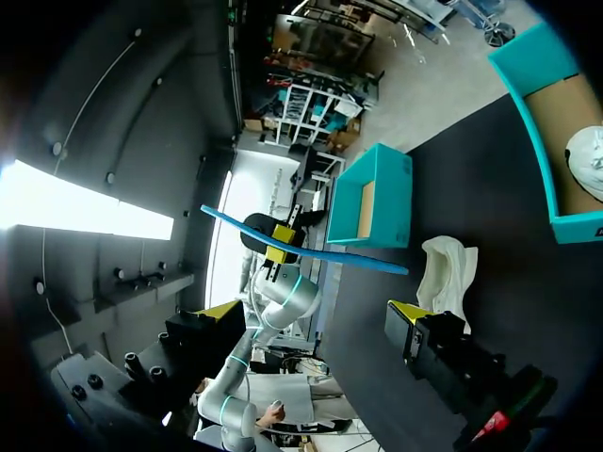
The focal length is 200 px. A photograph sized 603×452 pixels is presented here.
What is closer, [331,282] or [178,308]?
[331,282]

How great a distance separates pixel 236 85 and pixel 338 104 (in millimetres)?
2169

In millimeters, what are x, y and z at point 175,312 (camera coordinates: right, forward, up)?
(-3622, 3846, -2070)

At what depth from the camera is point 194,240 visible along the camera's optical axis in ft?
14.278

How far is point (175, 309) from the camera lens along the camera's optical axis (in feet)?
12.748

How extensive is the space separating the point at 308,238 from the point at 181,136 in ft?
11.147

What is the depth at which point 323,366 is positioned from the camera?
1.900 meters

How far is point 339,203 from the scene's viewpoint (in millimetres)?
873

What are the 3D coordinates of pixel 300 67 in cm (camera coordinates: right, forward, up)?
(-25.5, 229.2, 256.3)

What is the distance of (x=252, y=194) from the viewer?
4.796 m

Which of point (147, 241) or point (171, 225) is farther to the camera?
point (147, 241)

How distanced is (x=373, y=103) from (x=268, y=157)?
3214 millimetres

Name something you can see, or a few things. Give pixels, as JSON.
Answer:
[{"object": "shoe", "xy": [448, 271]}, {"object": "insole", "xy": [304, 250]}]

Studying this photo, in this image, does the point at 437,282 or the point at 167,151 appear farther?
the point at 167,151

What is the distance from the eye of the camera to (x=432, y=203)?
0.462 meters

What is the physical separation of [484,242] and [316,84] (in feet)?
10.527

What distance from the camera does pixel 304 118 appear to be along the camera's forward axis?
367.0 cm

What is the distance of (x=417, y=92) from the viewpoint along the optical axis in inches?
63.36
